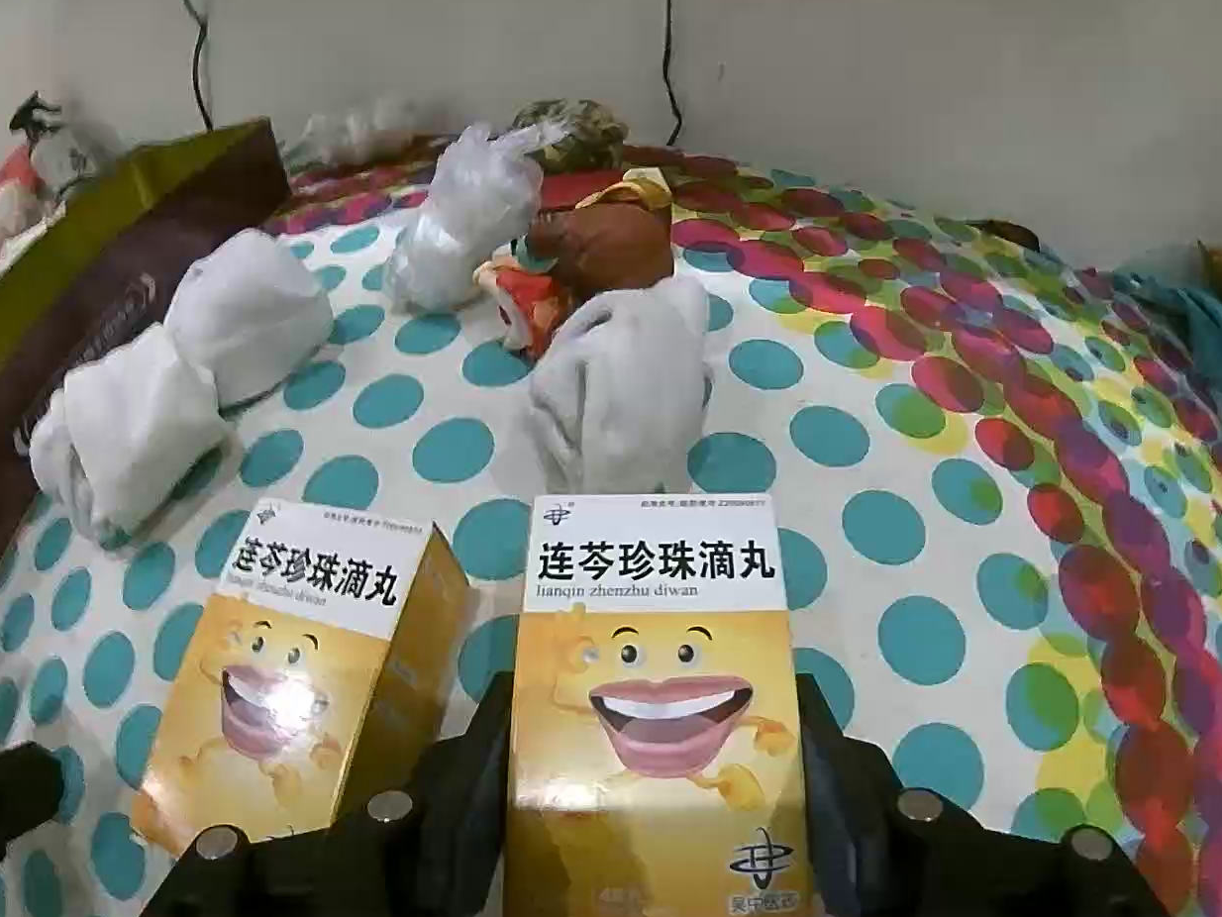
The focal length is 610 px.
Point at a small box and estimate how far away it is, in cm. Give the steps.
Position in the image: (657, 757)
Edges: (513, 714), (797, 714)
Apparent span = 797 - 513 = 284 px
True span ~ 4.9 cm
Depth = focal length * true span / apparent span = 610 * 4.9 / 284 = 10.5 cm
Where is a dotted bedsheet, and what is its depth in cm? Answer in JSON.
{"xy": [1031, 591], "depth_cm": 15.1}
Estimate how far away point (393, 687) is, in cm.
10.9
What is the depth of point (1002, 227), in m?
0.266
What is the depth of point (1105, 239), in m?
0.244
